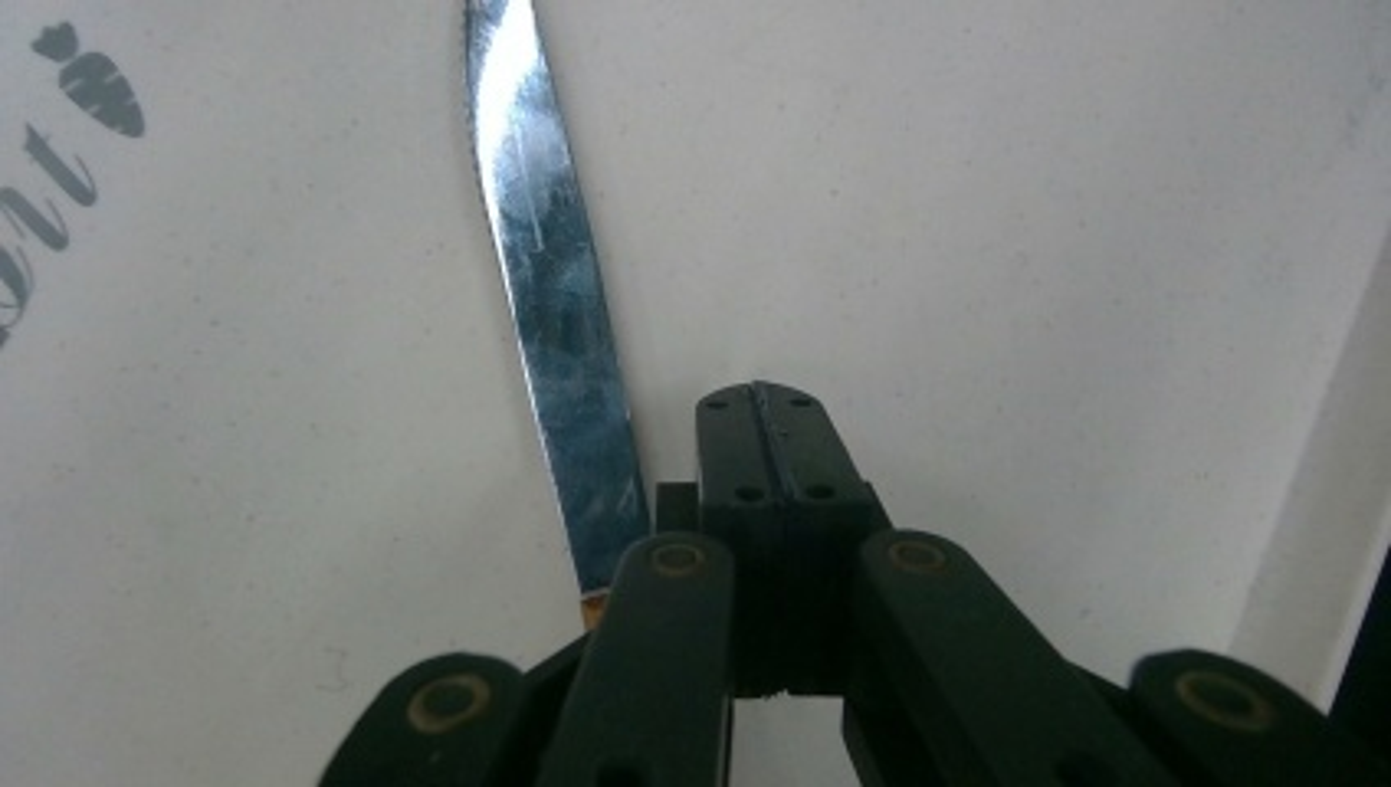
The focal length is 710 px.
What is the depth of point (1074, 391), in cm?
12.7
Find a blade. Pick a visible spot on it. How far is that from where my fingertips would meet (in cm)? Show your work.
Where the fingertips would meet: pixel (756, 441), depth ≈ 11.4 cm
Blade: pixel (533, 204), depth ≈ 11.5 cm
Forward = object depth - fingertip depth = 11.5 - 11.4 = 0.1 cm
Right of the fingertips ≈ -3.6 cm
Down from the fingertips ≈ -3.8 cm
Total distance = sqrt(forward^2 + right^2 + down^2) = sqrt(0.1^2 + (-3.6)^2 + (-3.8)^2) = 5.2 cm
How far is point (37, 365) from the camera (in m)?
0.105
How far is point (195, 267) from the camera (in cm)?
10.9
